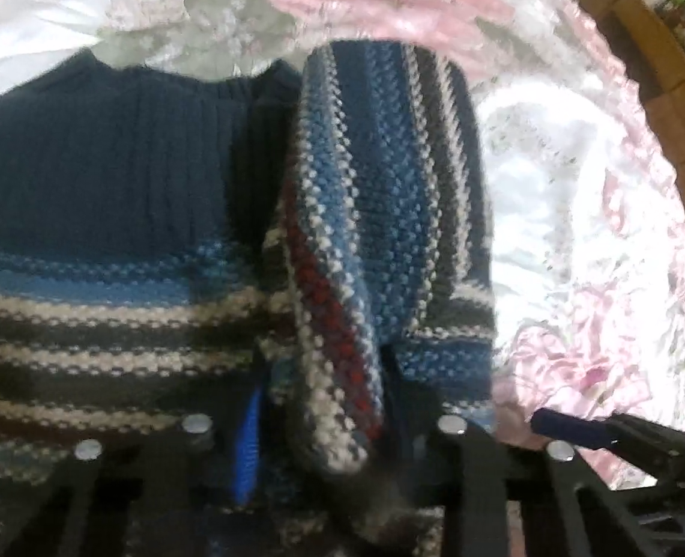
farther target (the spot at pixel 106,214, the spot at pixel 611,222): spot at pixel 611,222
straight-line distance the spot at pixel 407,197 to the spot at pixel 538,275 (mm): 178
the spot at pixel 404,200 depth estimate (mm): 125
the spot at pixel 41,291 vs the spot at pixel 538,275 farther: spot at pixel 538,275
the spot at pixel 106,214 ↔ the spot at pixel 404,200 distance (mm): 117
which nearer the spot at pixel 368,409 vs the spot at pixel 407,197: spot at pixel 368,409
